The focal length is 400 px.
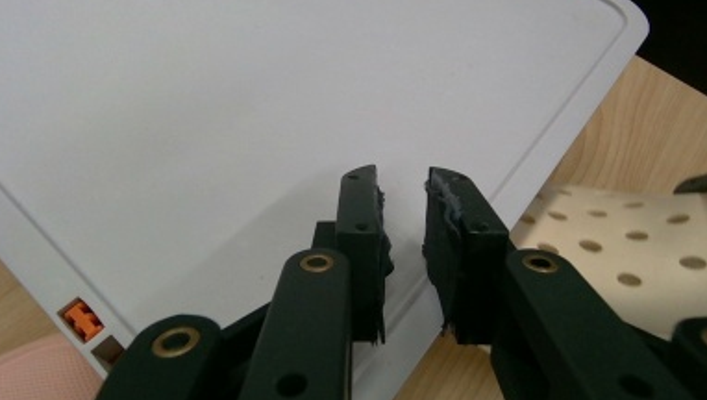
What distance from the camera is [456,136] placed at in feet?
0.404

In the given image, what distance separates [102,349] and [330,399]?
0.063 metres

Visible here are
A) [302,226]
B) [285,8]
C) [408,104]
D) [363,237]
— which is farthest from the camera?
[285,8]

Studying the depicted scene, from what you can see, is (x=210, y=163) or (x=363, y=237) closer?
(x=363, y=237)

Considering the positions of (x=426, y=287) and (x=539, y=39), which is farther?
(x=539, y=39)

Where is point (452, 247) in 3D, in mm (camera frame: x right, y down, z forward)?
(19, 9, 78)

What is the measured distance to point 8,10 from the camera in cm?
12.1

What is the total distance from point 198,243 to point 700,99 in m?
0.555

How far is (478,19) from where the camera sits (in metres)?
0.164

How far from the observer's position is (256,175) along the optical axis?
0.102 metres

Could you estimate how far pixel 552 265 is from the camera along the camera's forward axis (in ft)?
0.224

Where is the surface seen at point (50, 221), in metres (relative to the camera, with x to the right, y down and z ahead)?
(-0.073, 0.005, 0.098)

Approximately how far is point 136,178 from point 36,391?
0.685 ft

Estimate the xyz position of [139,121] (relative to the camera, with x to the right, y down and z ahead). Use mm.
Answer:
(-55, -20, 104)

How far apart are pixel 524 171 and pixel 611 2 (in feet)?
0.387

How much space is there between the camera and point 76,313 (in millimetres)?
88

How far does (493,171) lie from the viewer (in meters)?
0.124

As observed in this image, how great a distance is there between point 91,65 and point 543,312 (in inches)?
4.92

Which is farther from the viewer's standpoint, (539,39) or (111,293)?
(539,39)

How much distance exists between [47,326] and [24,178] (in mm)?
192

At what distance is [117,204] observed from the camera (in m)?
0.092

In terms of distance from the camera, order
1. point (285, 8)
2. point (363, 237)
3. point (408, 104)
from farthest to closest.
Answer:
point (285, 8) → point (408, 104) → point (363, 237)

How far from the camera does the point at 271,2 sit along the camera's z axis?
0.149 m
